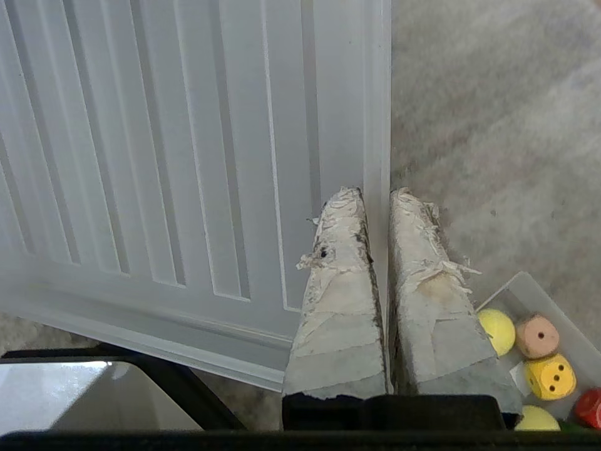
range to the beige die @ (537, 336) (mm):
501
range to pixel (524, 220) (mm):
589
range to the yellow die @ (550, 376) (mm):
487
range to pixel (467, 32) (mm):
677
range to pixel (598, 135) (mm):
601
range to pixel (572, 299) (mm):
552
